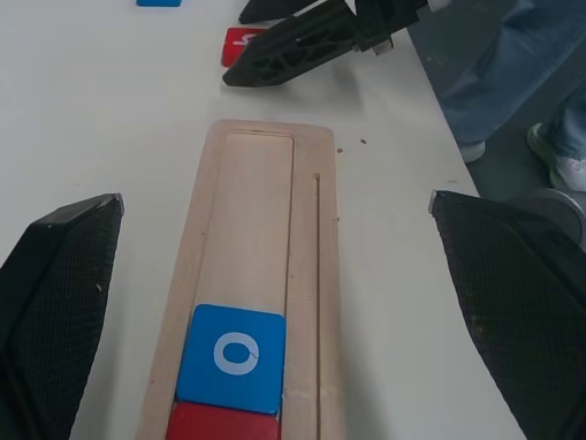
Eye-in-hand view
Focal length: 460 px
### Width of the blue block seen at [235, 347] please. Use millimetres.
28mm

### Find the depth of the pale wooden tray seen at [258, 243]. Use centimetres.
16.5cm

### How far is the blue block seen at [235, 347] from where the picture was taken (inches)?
5.1in

